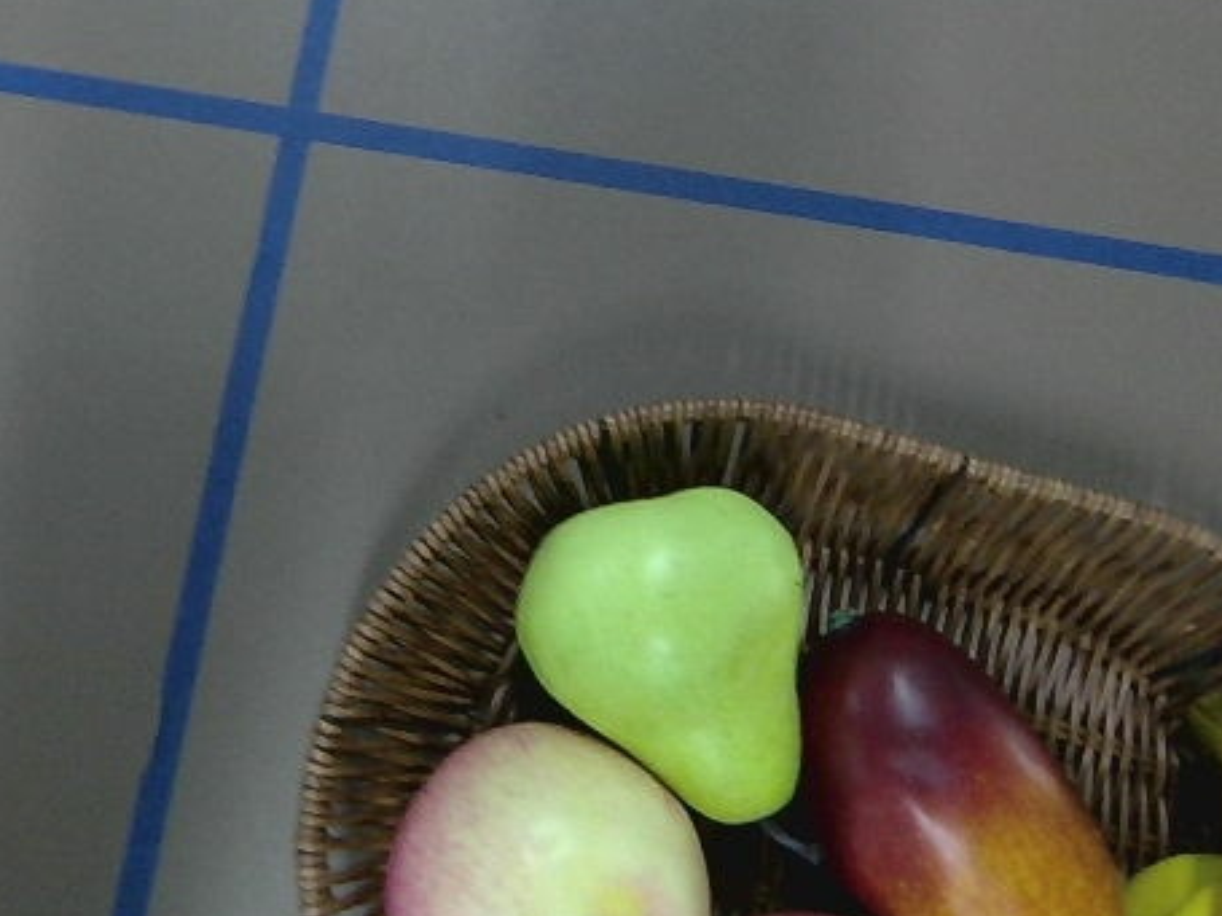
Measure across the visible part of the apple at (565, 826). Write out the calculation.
Physical size ~ 7.4 cm
Edges: (398, 826), (691, 826)
Size in the image = 691 - 398 = 293 px
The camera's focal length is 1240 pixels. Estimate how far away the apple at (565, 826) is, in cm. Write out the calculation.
Depth = focal length * physical size / size in the image = 1240 * 7.4 / 293 = 31.3 cm
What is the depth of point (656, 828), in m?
0.305
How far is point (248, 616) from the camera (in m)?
0.379
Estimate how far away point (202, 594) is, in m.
0.380
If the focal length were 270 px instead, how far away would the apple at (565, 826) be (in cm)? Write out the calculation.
Depth = focal length * physical size / size in the image = 270 * 7.4 / 293 = 6.8 cm
